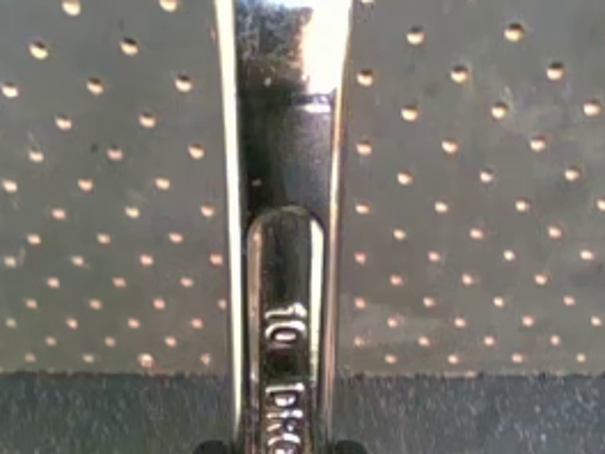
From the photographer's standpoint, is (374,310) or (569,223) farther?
(374,310)

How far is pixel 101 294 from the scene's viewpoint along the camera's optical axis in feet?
0.942

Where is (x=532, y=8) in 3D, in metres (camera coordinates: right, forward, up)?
(0.059, 0.194, 0.057)

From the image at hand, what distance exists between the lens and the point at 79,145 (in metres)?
0.231

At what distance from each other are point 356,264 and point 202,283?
58 mm

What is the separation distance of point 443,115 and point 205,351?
0.152 m

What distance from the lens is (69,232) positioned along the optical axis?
0.261 metres

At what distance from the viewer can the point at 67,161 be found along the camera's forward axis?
236 mm

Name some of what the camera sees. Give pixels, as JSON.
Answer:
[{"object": "wrench", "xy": [283, 124]}]

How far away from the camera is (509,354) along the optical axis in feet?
1.021

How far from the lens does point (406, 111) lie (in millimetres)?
222

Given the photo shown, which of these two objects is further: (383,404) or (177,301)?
(383,404)

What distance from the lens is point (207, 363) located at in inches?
12.70

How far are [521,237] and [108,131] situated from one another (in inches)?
5.61

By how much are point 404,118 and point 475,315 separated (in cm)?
10.4

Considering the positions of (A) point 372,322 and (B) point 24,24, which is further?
(A) point 372,322

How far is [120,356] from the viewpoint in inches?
12.59

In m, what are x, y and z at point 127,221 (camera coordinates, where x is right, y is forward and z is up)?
(-0.061, 0.256, 0.002)
